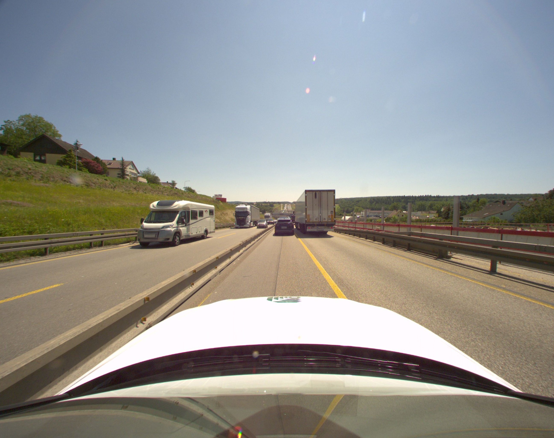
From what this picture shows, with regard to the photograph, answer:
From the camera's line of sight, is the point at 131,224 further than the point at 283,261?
Yes

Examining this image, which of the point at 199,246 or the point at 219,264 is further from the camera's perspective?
the point at 199,246

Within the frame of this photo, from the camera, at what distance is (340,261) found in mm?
7223

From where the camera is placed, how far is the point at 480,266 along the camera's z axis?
20.8ft

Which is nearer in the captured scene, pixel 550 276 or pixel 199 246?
pixel 550 276

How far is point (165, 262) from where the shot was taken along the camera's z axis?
7.29 m

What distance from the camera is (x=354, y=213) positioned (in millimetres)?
33155

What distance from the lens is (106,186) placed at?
4101 centimetres

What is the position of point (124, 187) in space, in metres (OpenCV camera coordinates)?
(-34.25, -6.64, 45.32)

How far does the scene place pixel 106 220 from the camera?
1730cm

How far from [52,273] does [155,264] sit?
256 centimetres

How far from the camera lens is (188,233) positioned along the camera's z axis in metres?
13.5

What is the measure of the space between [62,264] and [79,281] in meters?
3.25

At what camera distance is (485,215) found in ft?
220

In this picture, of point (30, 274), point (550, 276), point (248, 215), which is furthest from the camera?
point (248, 215)

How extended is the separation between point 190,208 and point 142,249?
4.02 meters

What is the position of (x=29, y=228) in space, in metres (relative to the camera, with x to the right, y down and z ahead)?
(-14.05, 0.60, 11.57)

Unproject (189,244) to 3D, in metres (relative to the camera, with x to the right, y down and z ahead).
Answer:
(-5.42, 1.59, 12.31)

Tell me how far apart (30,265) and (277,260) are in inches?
330

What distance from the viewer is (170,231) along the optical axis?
11825mm

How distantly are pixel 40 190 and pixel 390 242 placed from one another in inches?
1469

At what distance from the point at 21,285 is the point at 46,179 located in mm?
38329

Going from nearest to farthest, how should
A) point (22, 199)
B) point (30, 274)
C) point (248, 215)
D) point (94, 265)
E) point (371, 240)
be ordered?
point (30, 274) → point (94, 265) → point (371, 240) → point (22, 199) → point (248, 215)
